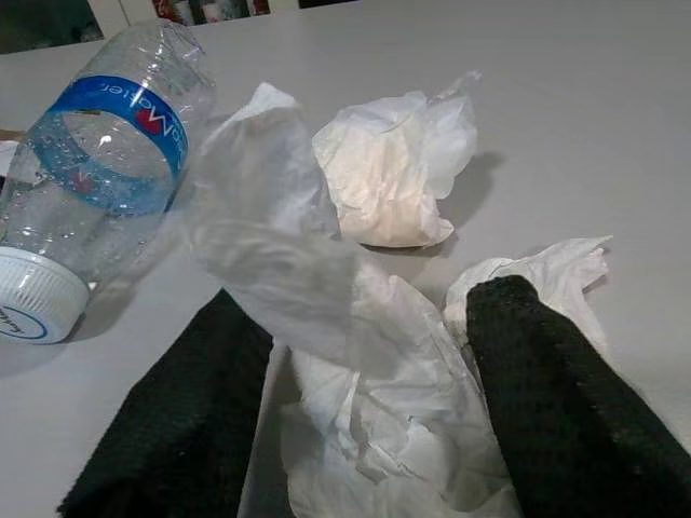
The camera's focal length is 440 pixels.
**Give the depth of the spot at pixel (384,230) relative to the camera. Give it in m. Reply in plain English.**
From the viewpoint of this photo, the spot at pixel (384,230) is 0.138 meters away.

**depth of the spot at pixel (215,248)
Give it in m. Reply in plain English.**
The spot at pixel (215,248) has a depth from the camera of 0.063 meters.

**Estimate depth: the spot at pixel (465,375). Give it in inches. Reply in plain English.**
The estimated depth of the spot at pixel (465,375) from the camera is 3.5 inches.

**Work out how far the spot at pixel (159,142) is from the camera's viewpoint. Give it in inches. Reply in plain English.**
The distance between the lens and the spot at pixel (159,142) is 6.9 inches.

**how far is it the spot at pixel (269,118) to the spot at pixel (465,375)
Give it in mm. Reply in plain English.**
A straight line from the spot at pixel (269,118) to the spot at pixel (465,375) would be 61 millimeters long.

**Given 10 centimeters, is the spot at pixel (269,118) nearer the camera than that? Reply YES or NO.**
YES

